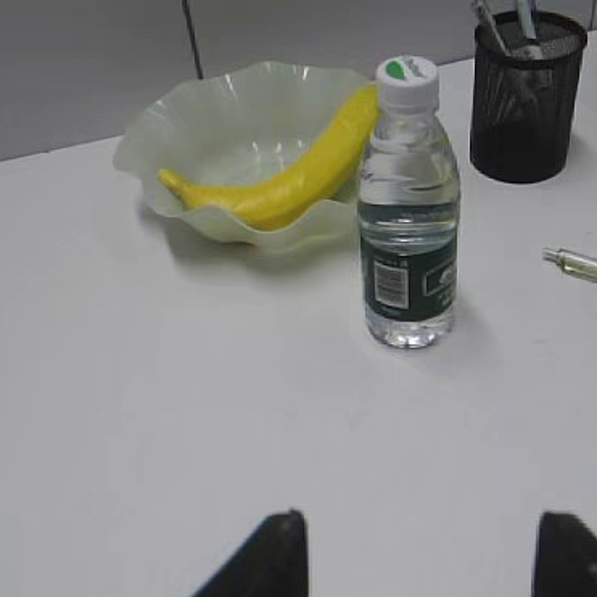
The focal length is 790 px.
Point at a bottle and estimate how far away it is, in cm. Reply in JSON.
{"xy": [409, 185], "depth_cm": 41.4}
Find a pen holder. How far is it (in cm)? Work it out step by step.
Position in the image: (523, 97)
Opposite edges: (474, 95), (575, 100)
Apparent size = sqrt((575 - 474)^2 + (100 - 95)^2) = 101 px
Physical size: about 7.5 cm
Depth = focal length * physical size / apparent size = 790 * 7.5 / 101 = 58.7 cm
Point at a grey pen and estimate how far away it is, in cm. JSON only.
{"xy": [591, 269], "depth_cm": 53.8}
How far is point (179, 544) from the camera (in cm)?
40.0
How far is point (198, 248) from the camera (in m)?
0.567
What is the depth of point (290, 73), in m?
0.639
